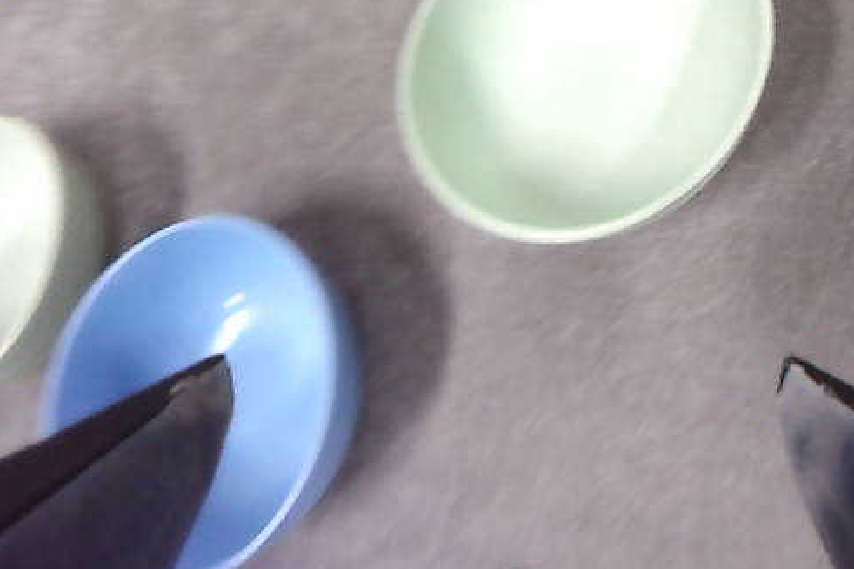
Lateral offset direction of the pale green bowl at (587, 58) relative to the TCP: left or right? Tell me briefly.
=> Going by the photo, right.
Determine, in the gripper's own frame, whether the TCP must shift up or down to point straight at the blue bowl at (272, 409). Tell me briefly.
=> Move the gripper down.
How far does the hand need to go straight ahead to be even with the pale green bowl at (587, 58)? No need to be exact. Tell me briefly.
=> About 0.22 metres along the axis.
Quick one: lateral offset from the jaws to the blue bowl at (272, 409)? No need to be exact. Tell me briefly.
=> 0.10 metres left, roughly.
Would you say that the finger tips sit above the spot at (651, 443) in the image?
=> Yes.
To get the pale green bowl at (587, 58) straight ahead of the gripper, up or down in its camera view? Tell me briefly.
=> The gripper should go up.
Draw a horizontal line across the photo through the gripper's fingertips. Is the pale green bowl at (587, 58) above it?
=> Yes.
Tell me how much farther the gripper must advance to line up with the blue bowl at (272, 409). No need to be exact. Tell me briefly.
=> Approx. 0.18 metres.
